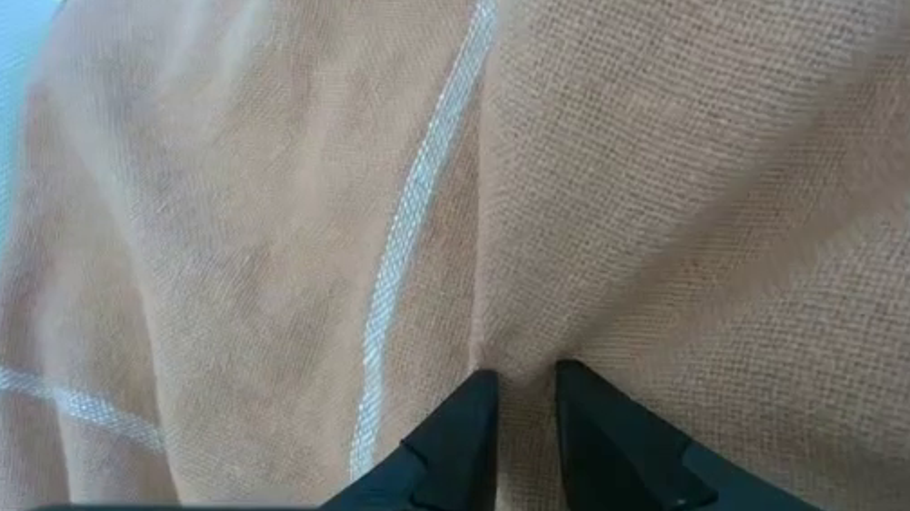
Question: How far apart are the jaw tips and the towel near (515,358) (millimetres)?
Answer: Distance is 10 millimetres.

